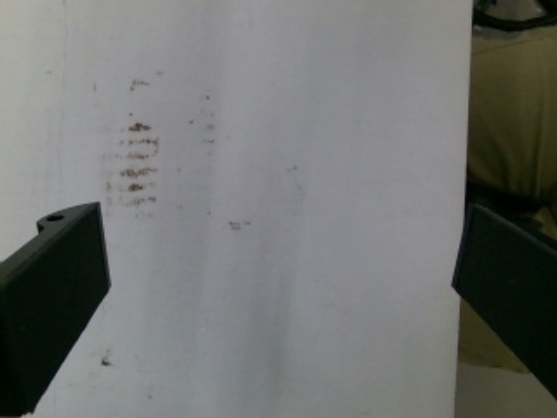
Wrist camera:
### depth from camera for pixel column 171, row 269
27.7 centimeters

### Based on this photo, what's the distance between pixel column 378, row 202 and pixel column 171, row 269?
15.9 centimeters

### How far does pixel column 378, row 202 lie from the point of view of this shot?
27.7 centimeters

